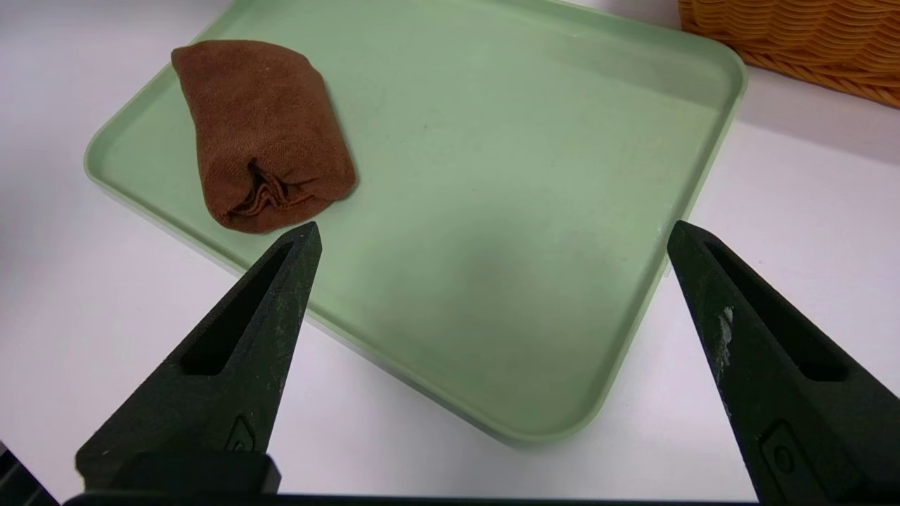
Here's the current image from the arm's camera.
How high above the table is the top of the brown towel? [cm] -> 6.4 centimetres
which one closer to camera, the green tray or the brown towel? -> the brown towel
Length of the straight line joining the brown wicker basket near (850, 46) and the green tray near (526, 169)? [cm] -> 18.0 centimetres
